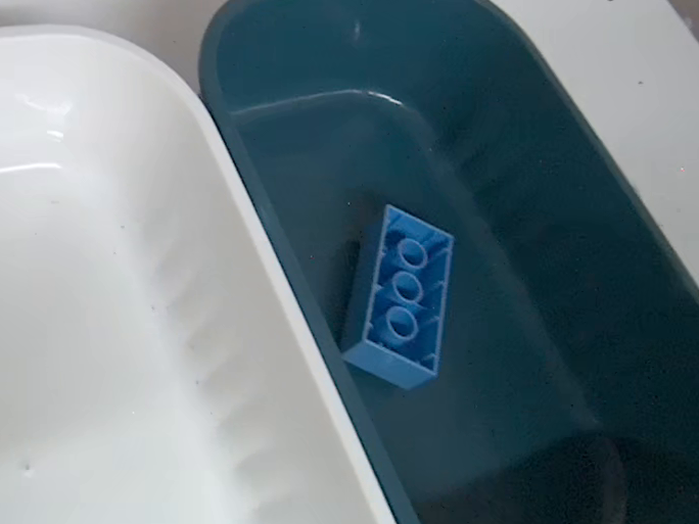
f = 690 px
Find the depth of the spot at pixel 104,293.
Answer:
24.9 cm.
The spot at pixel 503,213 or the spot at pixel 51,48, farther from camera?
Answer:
The spot at pixel 503,213.
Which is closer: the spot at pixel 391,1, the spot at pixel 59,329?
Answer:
The spot at pixel 59,329.
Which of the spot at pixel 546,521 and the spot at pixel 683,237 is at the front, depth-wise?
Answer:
The spot at pixel 546,521.
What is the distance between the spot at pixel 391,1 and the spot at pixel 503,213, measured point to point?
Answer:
10.5 cm.
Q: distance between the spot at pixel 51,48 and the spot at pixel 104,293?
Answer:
8.7 cm.
